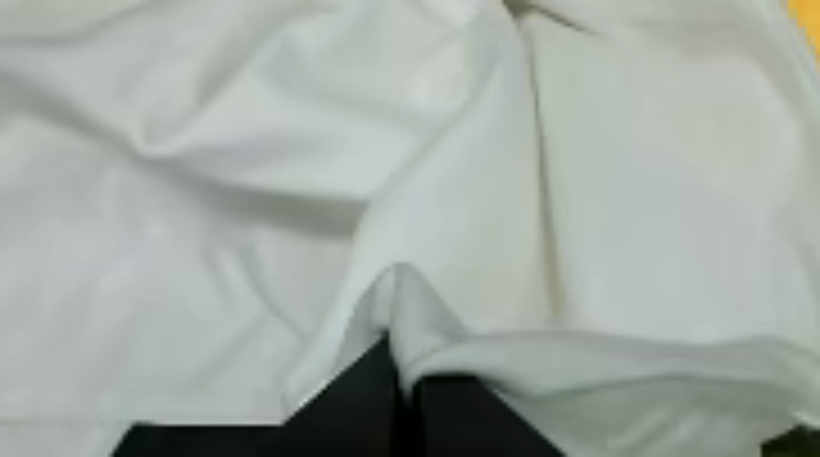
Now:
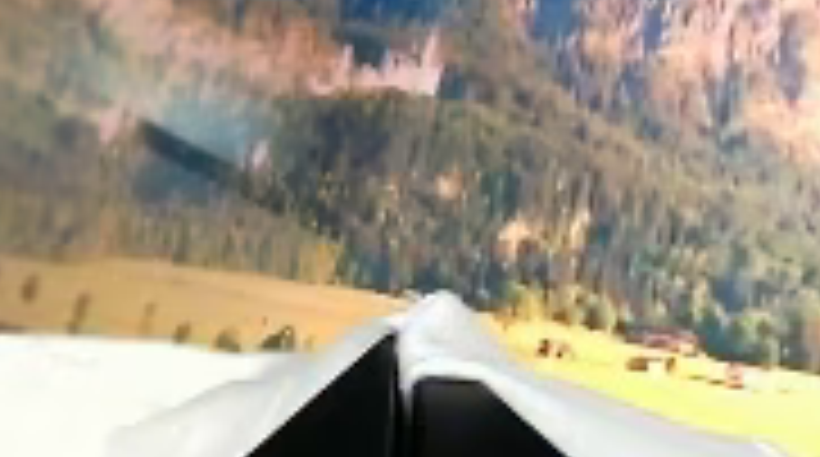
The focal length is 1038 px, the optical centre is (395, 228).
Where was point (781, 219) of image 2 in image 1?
out of view
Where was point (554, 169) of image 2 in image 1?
out of view
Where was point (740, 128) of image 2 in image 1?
out of view
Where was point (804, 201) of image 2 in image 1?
out of view
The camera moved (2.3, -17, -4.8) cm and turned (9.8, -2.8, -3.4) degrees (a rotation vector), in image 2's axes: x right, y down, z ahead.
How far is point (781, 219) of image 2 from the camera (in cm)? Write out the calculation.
Same point in image 1: out of view, so can't triangulate
Depth ≈ 38.9 cm
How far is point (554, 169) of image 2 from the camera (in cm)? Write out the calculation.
Same point in image 1: out of view, so can't triangulate
Depth ≈ 44.0 cm
